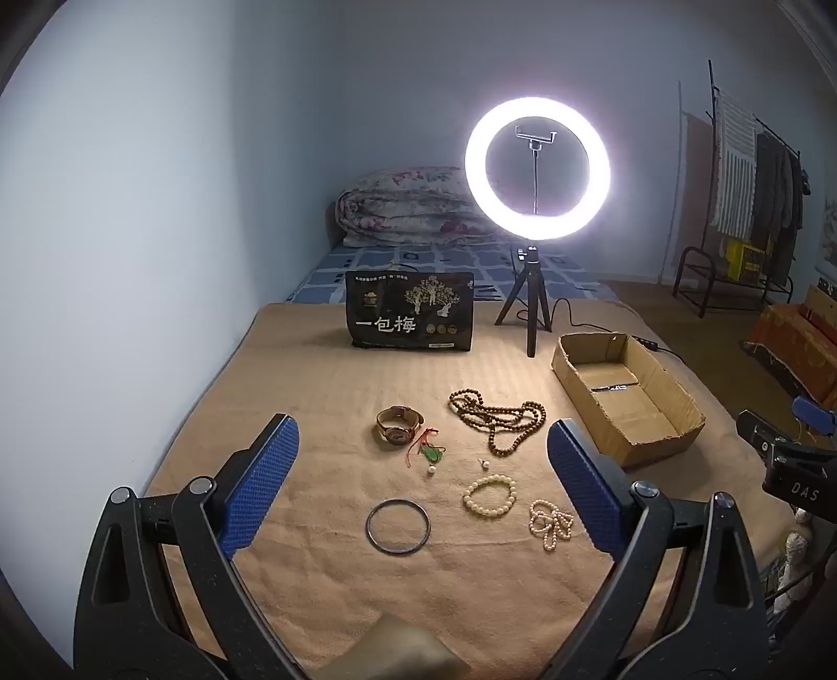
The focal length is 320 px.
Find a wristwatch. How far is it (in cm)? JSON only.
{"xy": [399, 435], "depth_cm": 41.2}
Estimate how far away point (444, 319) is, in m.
0.591
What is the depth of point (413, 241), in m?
1.324
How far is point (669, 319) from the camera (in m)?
1.427
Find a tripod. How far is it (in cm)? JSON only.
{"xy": [530, 274], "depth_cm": 58.6}
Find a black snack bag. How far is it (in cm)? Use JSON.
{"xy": [405, 310], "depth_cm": 59.4}
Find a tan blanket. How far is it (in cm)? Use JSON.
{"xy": [484, 586], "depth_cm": 23.8}
